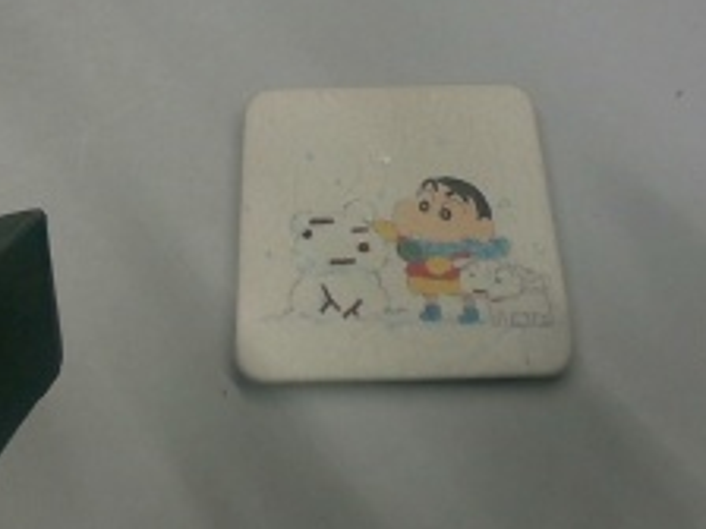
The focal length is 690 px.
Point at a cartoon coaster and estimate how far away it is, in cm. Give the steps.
Location: (398, 256)
Edge pixels: (241, 237), (553, 230)
Span in the image = sqrt((553 - 241)**2 + (237 - 230)**2) = 312 px
Real span ~ 5.7 cm
Distance = focal length * real span / span in the image = 690 * 5.7 / 312 = 12.6 cm
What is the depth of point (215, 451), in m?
0.115
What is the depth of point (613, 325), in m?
0.123
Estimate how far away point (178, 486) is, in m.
0.113
